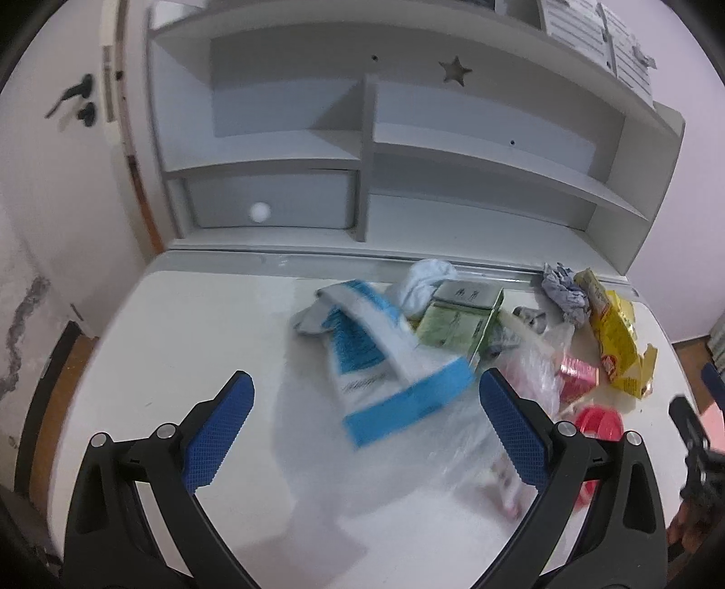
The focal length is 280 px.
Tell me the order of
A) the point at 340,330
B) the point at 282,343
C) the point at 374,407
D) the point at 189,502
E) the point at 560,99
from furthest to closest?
the point at 560,99 > the point at 282,343 > the point at 340,330 > the point at 374,407 > the point at 189,502

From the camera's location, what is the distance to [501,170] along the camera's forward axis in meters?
0.251

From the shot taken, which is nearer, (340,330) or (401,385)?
(401,385)

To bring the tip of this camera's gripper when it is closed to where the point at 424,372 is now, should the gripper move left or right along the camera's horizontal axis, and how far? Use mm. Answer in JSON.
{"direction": "right", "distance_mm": 28}

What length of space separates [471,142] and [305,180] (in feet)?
0.731

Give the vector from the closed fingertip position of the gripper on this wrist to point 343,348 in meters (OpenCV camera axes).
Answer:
(-0.010, -0.005, 0.018)

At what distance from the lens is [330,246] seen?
30.9 cm

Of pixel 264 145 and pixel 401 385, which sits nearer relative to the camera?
pixel 401 385

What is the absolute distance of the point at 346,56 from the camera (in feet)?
0.892

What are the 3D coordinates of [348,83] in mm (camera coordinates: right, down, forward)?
(-20, -285, 300)

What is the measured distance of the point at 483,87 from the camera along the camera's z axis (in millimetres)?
289

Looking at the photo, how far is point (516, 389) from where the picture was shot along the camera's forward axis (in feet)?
0.412

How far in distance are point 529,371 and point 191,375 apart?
0.231 meters

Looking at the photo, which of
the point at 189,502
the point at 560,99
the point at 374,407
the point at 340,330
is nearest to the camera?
the point at 189,502

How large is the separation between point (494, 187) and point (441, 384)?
0.394 meters

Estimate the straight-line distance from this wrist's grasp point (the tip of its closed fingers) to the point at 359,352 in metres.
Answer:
0.013

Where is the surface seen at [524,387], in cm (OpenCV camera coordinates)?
(8.4, 4.9, 12.3)

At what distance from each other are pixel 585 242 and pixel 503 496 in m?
0.486

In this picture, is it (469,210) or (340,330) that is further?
(469,210)

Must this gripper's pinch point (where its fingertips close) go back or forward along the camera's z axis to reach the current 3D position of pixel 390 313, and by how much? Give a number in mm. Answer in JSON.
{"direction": "forward", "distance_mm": 25}

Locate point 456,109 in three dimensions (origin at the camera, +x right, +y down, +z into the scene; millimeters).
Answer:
(132, -262, 319)

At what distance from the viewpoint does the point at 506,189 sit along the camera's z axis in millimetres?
398

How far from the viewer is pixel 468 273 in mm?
299

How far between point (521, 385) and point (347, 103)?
15.04 inches

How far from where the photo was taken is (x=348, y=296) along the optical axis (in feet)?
0.553

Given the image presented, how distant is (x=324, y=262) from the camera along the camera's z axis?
294mm

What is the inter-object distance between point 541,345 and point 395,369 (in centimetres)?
11.1
